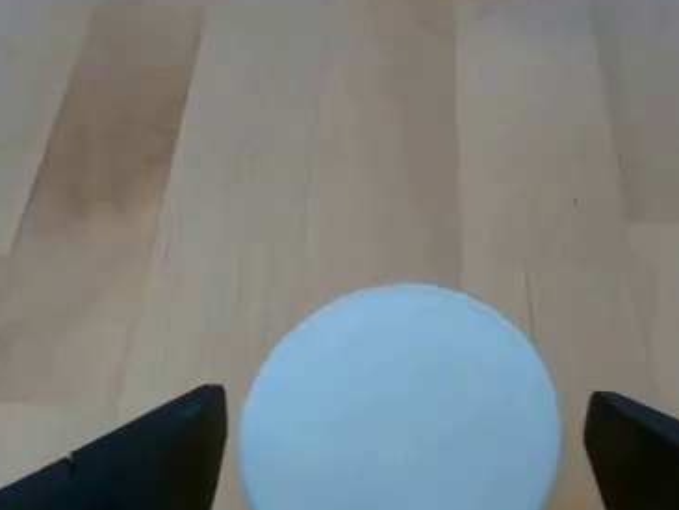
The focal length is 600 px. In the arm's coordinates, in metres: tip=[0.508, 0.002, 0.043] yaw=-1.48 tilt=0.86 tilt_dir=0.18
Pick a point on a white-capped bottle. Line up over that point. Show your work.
White-capped bottle: pixel (403, 434)
Spot straight below the gripper: (409, 420)
Offset right in the picture ≈ 0.000 m
Offset up in the picture ≈ -0.012 m
Picture right, in the arm's axes = (cos(yaw), sin(yaw)) = (cos(-1.48), sin(-1.48)) = (0.091, -0.996)
Picture up, in the arm's axes = (-sin(yaw), cos(yaw)) = (0.996, 0.091)
Move = offset right × picture right + offset up × picture up = 0.000 × (0.091, -0.996) + (-0.012) × (0.996, 0.091) = (-0.012, -0.001) m
Goal = tip + move = (0.508, 0.002) + (-0.012, -0.001) = (0.496, 0.001) m
Distance to move = √((-0.012)² + (-0.001)²) = 0.012 m
Lined up before the move (within 0.02 m)? 0.012 < 0.02, so yes
